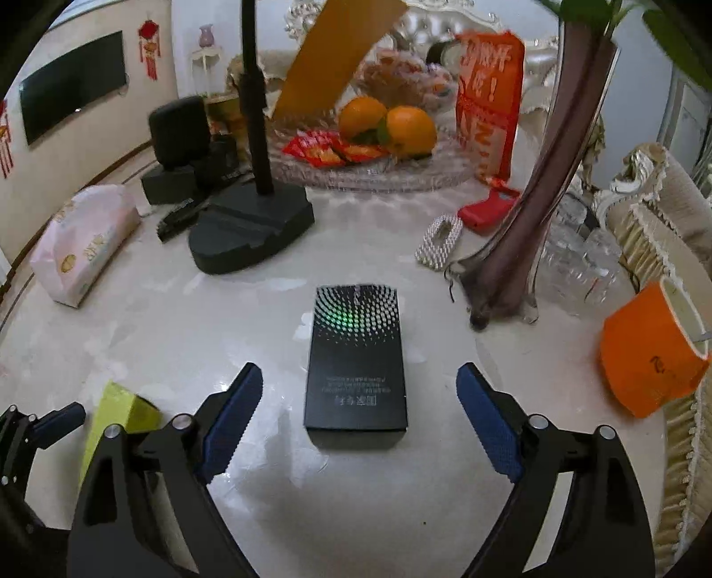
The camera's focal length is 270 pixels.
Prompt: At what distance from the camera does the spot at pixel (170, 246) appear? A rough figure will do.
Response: approximately 8 in

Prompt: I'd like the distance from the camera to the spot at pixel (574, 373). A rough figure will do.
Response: approximately 6 in

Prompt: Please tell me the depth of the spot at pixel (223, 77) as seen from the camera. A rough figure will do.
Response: approximately 81 in

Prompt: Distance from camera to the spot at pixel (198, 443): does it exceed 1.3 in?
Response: yep

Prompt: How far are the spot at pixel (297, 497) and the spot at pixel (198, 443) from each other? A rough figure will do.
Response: approximately 3 in

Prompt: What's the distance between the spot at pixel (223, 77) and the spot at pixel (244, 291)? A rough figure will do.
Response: approximately 132 in

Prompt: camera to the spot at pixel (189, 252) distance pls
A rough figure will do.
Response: approximately 8 in

